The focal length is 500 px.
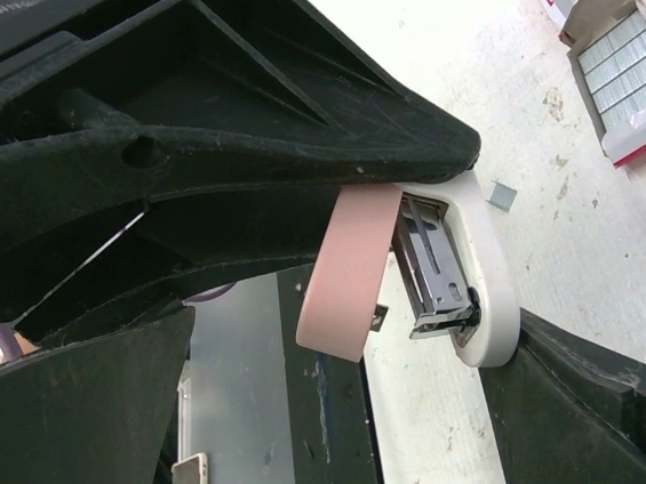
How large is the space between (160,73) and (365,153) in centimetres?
5.4

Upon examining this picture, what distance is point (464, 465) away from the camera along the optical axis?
0.295 m

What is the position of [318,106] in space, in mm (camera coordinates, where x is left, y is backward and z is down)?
(1, -120, -33)

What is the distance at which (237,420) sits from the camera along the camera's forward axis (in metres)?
0.634

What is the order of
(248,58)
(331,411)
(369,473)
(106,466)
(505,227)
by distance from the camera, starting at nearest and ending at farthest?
(106,466), (248,58), (505,227), (369,473), (331,411)

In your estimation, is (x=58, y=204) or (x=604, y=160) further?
(x=604, y=160)

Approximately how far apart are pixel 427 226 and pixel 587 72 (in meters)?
0.186

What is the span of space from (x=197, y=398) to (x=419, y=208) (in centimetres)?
76.7

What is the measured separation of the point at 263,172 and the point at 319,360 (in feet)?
1.223

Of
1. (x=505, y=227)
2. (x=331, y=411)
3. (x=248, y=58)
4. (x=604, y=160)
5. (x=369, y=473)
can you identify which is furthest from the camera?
(x=331, y=411)

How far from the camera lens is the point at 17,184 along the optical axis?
0.093 meters

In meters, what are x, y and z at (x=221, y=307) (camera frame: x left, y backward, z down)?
(0.154, -0.762, 0.100)

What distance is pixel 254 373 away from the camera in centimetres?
60.3

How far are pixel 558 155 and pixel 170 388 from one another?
0.760 ft

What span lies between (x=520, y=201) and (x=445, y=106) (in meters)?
0.108

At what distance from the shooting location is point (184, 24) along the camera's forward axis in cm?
12.1

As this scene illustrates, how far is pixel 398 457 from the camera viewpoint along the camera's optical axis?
34.9 cm

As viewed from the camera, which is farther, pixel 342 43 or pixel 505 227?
pixel 505 227

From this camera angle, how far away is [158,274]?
14.1cm

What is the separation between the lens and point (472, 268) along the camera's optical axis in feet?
0.387

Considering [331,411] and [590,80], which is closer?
[590,80]

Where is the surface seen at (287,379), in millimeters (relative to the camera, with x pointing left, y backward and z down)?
(36, -513, 142)

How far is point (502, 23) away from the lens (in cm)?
31.8
